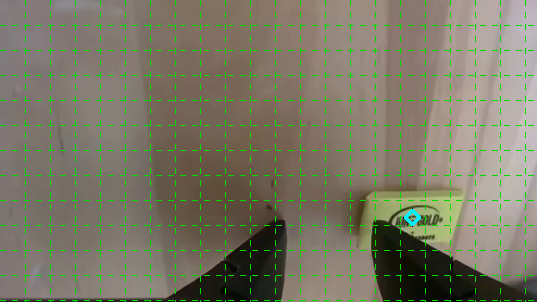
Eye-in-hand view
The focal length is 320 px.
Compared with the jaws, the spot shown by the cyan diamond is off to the right.
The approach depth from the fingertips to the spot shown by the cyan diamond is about 1.1 centimetres.
